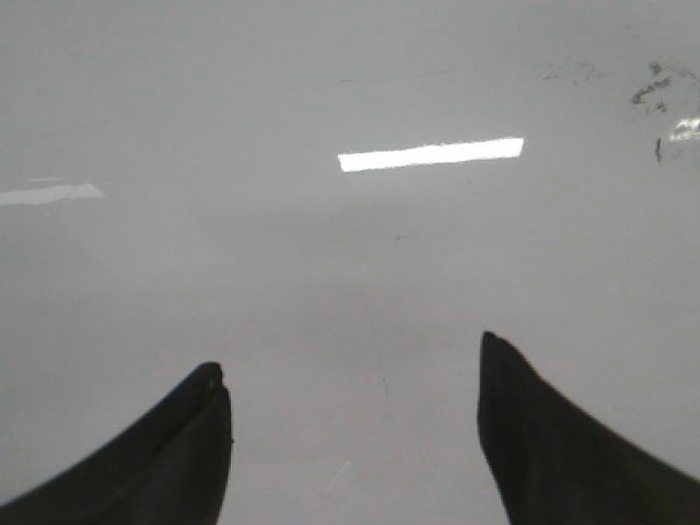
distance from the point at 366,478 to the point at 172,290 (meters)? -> 0.183 meters
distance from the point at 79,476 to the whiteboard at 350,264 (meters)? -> 0.282 meters
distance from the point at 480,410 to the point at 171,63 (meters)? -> 0.310 meters
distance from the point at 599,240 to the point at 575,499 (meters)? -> 0.301 meters
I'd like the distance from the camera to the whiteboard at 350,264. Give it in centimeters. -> 35.2 centimeters
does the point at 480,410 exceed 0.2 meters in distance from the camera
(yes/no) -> No
